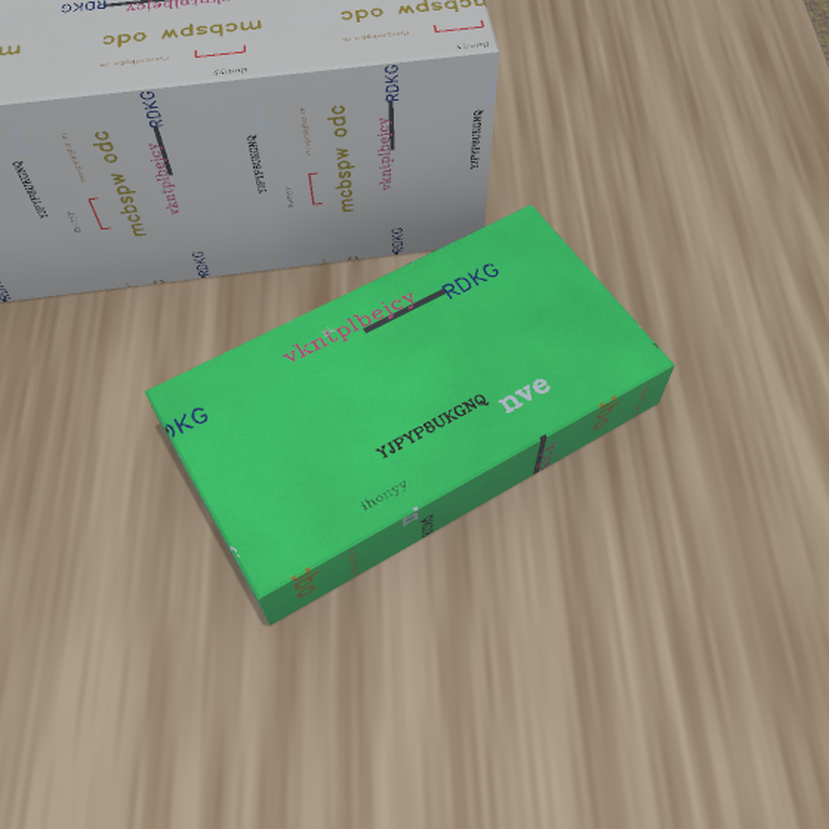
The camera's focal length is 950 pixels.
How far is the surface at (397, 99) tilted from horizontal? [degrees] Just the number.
90
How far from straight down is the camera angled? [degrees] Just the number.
30
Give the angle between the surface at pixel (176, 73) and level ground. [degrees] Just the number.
0
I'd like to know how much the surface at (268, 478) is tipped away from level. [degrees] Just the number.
0
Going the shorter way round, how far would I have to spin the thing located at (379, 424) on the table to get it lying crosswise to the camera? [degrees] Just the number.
31
